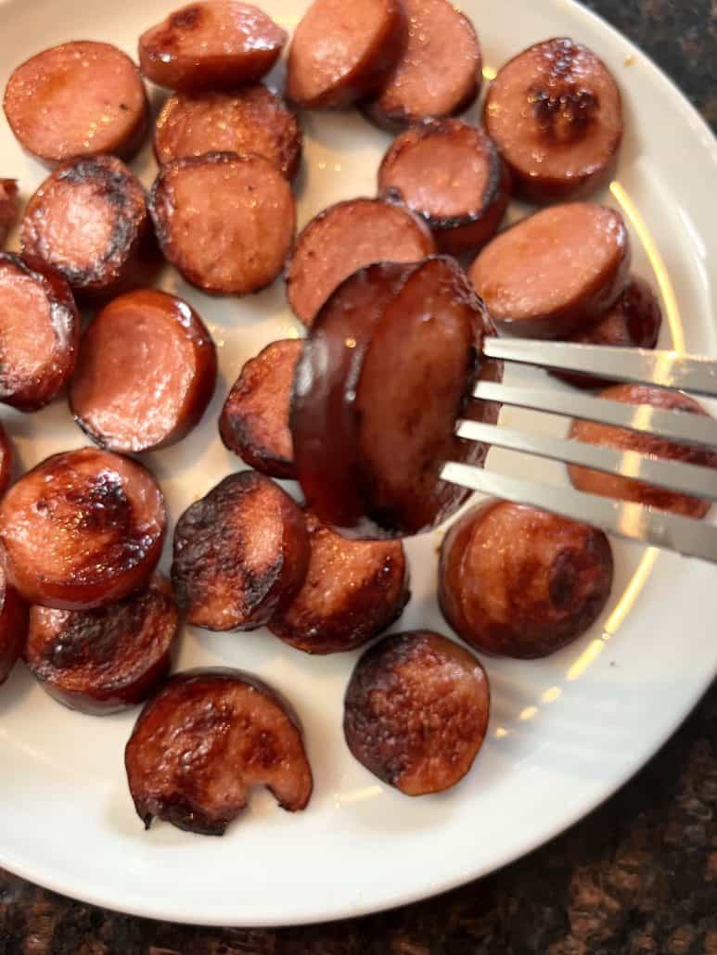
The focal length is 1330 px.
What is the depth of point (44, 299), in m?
0.208
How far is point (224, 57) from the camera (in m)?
0.214
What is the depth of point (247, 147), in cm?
22.0
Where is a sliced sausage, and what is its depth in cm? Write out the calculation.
Location: (386, 399)
Opposite edges: (357, 536), (421, 262)
Apparent span = √((421 - 357)² + (536 - 262)²) = 281 px
True span ≈ 3.3 cm
Distance from the camera = focal length × true span / apparent span = 1330 × 3.3 / 281 = 15.6 cm
